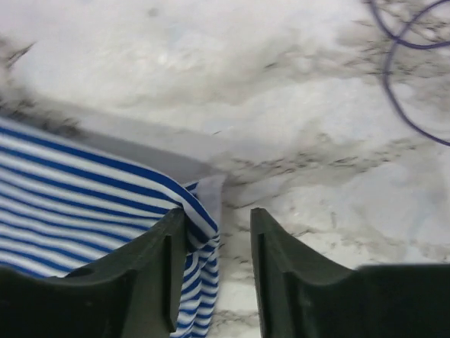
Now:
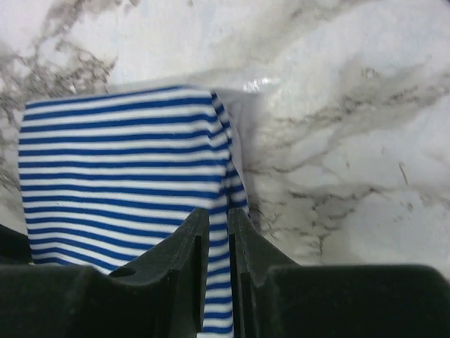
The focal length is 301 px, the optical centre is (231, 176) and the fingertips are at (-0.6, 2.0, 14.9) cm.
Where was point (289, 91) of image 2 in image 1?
[251, 137]
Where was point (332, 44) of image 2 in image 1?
[298, 105]
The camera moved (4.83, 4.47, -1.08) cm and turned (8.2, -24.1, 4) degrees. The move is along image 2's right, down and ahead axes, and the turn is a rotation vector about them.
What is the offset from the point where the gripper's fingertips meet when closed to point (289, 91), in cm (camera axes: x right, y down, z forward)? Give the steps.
Same point in image 1: (251, 137)
Lens distortion: small
Without the rotation = (251, 137) rotated by (-8.2, 24.1, -4) degrees = (388, 172)
Disparity in x = 388 - 289 = 99 px
Pixels from centre = 388 - 231 = 157 px
Depth = (focal length · move right - pixels from centre · move ahead) / disparity = (301 · 4.83 - 157 · (-1.08)) / 99 = (1453.83 - (-169.56)) / 99 = 1623.39 / 99 = 16.4 cm
Right of the camera = (x - centre x) · depth / focal length = (289 - 231) · 16.4 / 301 = 3.2 cm
Down from the camera = (y - centre y) · depth / focal length = (91 - 176) · 16.4 / 301 = -4.6 cm
From the fingertips = (right, down, depth) - fingertips = (3.2, -4.6, 16.4) - (-0.6, 2.0, 14.9) = (3.8, -6.6, 1.5) cm
Is that point where the fingertips would close? no
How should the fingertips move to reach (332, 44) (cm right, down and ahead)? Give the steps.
Same point in image 1: (298, 105)
Lens distortion: small
Without the rotation = (298, 105) rotated by (-8.2, 24.1, -4) degrees = (445, 130)
Disparity in x = 445 - 332 = 113 px
Pixels from centre = 445 - 231 = 214 px
Depth = (focal length · move right - pixels from centre · move ahead) / disparity = (301 · 4.83 - 214 · (-1.08)) / 113 = (1453.83 - (-231.12)) / 113 = 1684.95 / 113 = 14.9 cm
Right of the camera = (x - centre x) · depth / focal length = (332 - 231) · 14.9 / 301 = 5.0 cm
Down from the camera = (y - centre y) · depth / focal length = (44 - 176) · 14.9 / 301 = -6.5 cm
From the fingertips = (right, down, depth) - fingertips = (5.0, -6.5, 14.9) - (-0.6, 2.0, 14.9) = (5.6, -8.5, 0.0) cm
Is that point where the fingertips would close? no
